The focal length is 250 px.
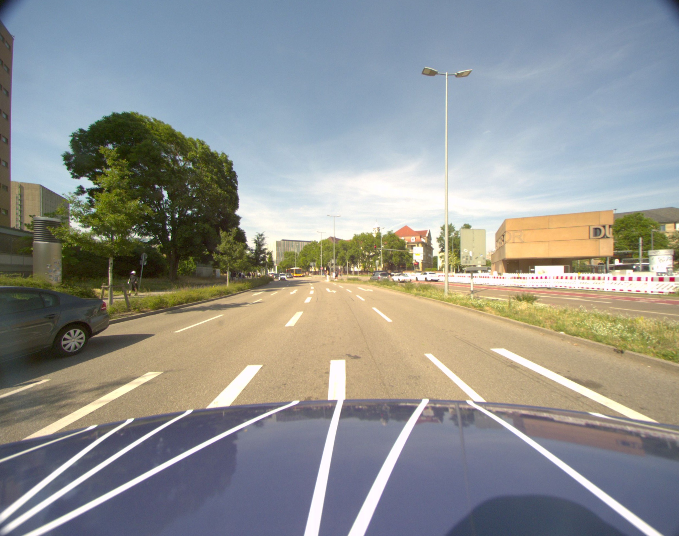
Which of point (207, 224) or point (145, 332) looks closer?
point (145, 332)

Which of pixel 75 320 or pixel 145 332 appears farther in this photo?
pixel 145 332

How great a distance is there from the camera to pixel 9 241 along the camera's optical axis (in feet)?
64.6

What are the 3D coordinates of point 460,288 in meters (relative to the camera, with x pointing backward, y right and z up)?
(-22.58, 10.91, -1.93)

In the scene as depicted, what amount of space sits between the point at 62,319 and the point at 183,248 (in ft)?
95.0

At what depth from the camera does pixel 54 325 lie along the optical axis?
4.69 metres

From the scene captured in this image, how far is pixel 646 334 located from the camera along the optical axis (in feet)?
17.7

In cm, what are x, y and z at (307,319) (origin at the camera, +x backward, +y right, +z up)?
(-897, -117, -186)

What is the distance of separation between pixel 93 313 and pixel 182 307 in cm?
793

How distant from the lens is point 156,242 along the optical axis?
25269mm

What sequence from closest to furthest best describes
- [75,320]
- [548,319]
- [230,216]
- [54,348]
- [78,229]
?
1. [54,348]
2. [75,320]
3. [548,319]
4. [78,229]
5. [230,216]

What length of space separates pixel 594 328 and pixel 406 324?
4.28m

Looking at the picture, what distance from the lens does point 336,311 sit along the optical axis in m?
10.6

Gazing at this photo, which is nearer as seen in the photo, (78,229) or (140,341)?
(140,341)

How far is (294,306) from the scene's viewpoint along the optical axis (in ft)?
41.1

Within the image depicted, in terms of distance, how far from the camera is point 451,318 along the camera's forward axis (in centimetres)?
848

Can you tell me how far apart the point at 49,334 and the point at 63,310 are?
56 centimetres

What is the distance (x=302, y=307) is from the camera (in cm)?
1230

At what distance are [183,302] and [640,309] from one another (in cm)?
2044

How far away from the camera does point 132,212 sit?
9.24 meters

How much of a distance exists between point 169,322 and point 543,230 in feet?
115

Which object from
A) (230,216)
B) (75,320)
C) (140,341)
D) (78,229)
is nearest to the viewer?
(75,320)

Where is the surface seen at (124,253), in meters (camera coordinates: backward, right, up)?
(-9.49, -8.12, 0.52)
